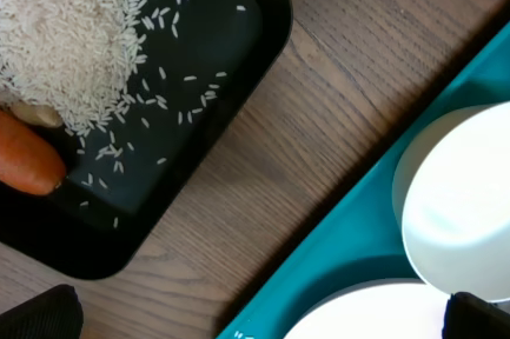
**With 50 mm more along my pointing direction, would I still be short of the black tray located at [63, 233]?
A: Yes B: No**
A

**Guess how far the carrot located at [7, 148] is from the lens.
A: 120 mm B: 322 mm C: 197 mm**
C

**What advance is still needed to bring the fingertips level with the teal tray located at [350, 252]?
A: 31 mm B: 141 mm C: 66 mm D: 301 mm**
B

**Where does the black tray located at [63, 233] sit laterally compared with the fingertips?
A: 120 mm to the right B: 120 mm to the left**
B

**Which way is the teal tray located at [350, 252] from the fingertips, left or right, and how far?
A: 60 mm to the left B: 60 mm to the right**
B

